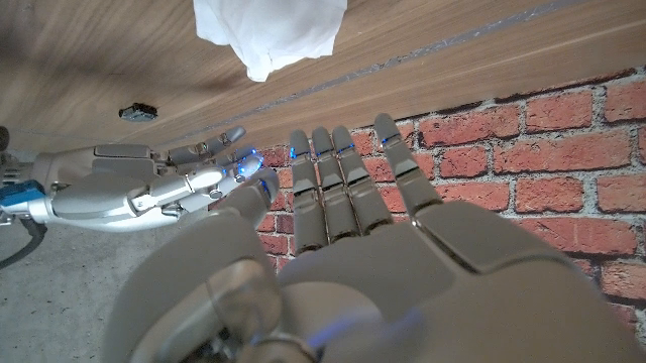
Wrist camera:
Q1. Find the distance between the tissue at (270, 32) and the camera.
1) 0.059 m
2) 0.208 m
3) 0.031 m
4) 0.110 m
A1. 2

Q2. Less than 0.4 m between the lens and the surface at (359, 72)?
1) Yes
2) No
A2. 1

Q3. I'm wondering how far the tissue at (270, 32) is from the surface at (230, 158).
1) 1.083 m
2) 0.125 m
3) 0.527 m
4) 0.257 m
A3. 2

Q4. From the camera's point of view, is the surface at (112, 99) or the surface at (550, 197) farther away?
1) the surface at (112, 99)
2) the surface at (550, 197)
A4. 2

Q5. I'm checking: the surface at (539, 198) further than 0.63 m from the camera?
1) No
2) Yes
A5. 1

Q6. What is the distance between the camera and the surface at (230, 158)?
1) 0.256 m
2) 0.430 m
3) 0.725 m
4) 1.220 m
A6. 1

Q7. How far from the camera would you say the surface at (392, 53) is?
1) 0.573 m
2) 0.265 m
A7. 2

